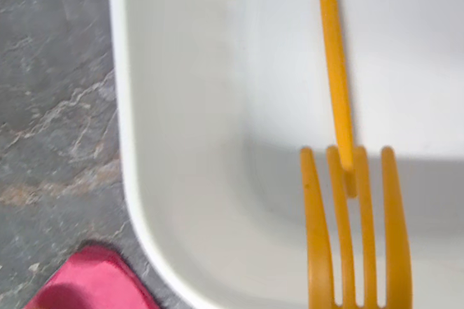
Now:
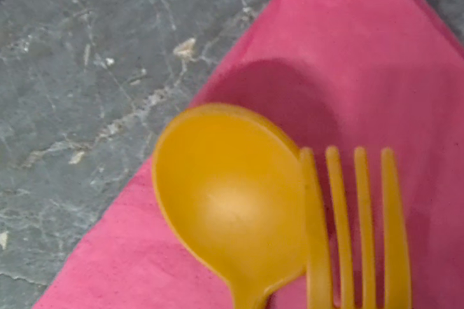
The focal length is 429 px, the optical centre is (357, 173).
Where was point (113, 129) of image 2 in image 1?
[1, 297]
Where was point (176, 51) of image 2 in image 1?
[30, 267]
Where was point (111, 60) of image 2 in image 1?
[0, 267]
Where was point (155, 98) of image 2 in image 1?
[21, 286]
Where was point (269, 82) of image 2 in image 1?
[66, 291]
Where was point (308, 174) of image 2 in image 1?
out of view
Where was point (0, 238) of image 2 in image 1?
out of view
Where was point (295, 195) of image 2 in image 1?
out of view
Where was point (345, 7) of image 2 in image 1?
[91, 271]
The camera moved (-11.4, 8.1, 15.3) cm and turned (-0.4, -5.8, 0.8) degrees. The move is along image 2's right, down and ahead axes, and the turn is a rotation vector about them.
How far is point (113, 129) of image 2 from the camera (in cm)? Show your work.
Match in image 1: (1, 297)
Lens distortion: small, but non-square pixels can throw off triangulation
Estimated depth ≈ 11.9 cm
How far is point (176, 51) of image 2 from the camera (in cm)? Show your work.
Match in image 1: (30, 267)
Lens distortion: small, but non-square pixels can throw off triangulation
Estimated depth ≈ 11.0 cm
